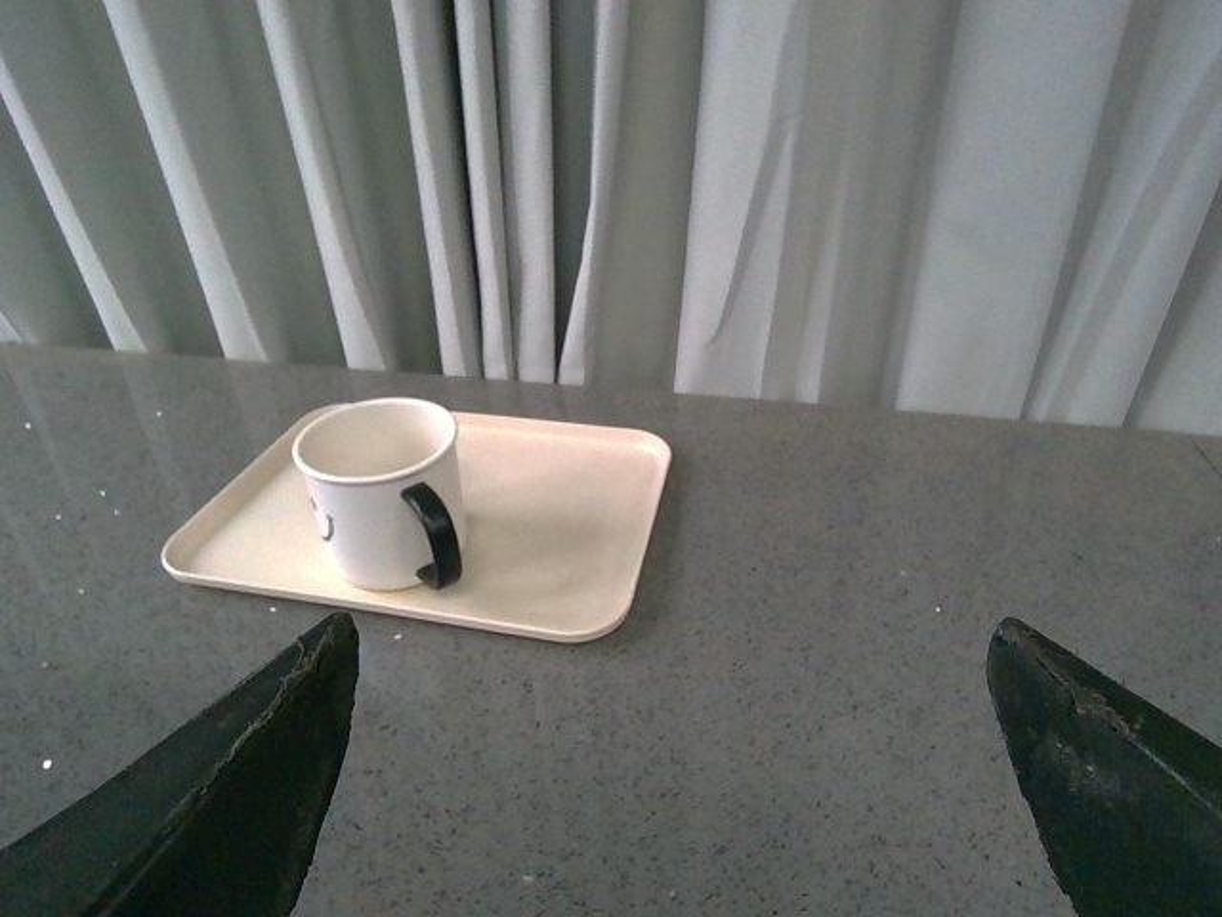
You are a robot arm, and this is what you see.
Width-wise, the white mug comes in at 0.083 m.
Based on the photo, the length of the white mug is estimated at 0.120 m.
